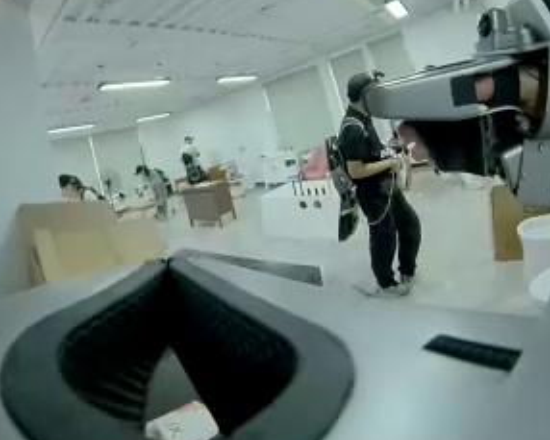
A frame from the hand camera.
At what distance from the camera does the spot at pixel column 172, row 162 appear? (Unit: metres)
around 5.52 meters
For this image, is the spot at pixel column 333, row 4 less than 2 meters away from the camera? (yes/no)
no
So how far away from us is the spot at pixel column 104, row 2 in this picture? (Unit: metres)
around 1.57 meters
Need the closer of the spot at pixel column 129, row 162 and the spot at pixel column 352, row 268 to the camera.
the spot at pixel column 352, row 268
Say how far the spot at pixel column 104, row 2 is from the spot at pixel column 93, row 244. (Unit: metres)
around 2.01 meters
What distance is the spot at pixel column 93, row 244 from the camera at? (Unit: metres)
around 1.03 meters
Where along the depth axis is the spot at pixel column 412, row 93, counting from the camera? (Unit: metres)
around 0.18 meters
